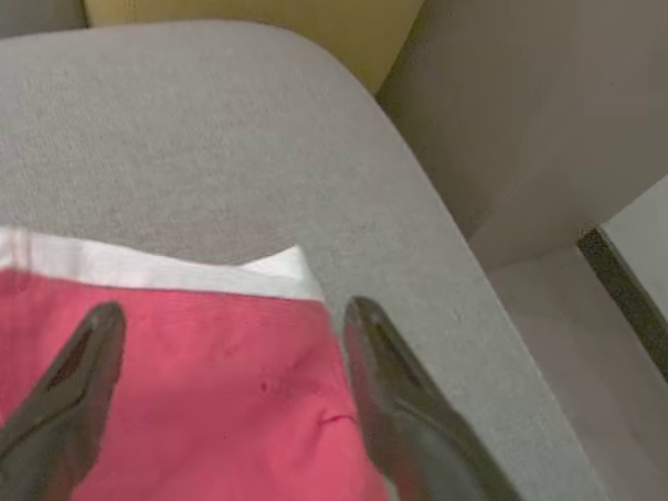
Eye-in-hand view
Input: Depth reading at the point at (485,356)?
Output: 27.3 centimetres
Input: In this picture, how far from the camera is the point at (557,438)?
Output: 26.1 centimetres
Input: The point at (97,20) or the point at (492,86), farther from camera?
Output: the point at (492,86)
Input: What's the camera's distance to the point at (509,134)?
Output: 54.8 centimetres
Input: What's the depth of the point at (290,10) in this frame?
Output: 43.9 centimetres
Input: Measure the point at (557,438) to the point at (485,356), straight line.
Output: 4.5 centimetres
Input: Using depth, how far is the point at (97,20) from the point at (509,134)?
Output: 38.9 centimetres
